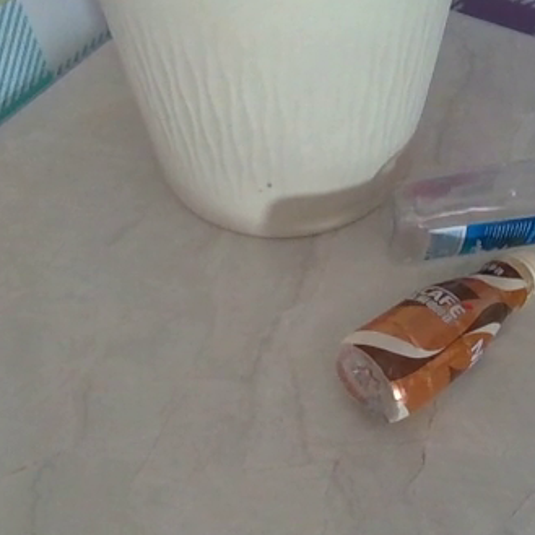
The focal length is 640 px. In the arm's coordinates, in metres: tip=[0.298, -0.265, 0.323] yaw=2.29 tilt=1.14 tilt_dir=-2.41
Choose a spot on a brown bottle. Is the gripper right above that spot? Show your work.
Brown bottle: at (436, 340)
Going straight down, the gripper lands: below the picture
Error right in the picture ≈ 0.082 m
Error up in the picture ≈ 0.167 m
Picture right, in the arm's axes = (cos(yaw), sin(yaw)) = (cos(2.29), sin(2.29)) = (-0.659, 0.752)
Picture up, in the arm's axes = (-sin(yaw), cos(yaw)) = (-0.752, -0.659)
Move = error right × picture right + error up × picture up = 0.082 × (-0.659, 0.752) + 0.167 × (-0.752, -0.659) = (-0.180, -0.048) m
Target = tip + move = (0.298, -0.265) + (-0.180, -0.048) = (0.118, -0.313) m
Distance to move = √((-0.180)² + (-0.048)²) = 0.186 m
Lined up (within 0.02 m)? 0.186 ≥ 0.02, so no
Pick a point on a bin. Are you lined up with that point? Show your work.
Bin: at (274, 72)
Going straight down, the gripper lands: below the picture
Error right in the picture ≈ -0.007 m
Error up in the picture ≈ 0.276 m
Picture right, in the arm's axes = (cos(yaw), sin(yaw)) = (cos(2.29), sin(2.29)) = (-0.659, 0.752)
Picture up, in the arm's axes = (-sin(yaw), cos(yaw)) = (-0.752, -0.659)
Move = error right × picture right + error up × picture up = -0.007 × (-0.659, 0.752) + 0.276 × (-0.752, -0.659) = (-0.203, -0.187) m
Target = tip + move = (0.298, -0.265) + (-0.203, -0.187) = (0.095, -0.452) m
Distance to move = √((-0.203)² + (-0.187)²) = 0.276 m
Lined up (within 0.02 m)? 0.276 ≥ 0.02, so no
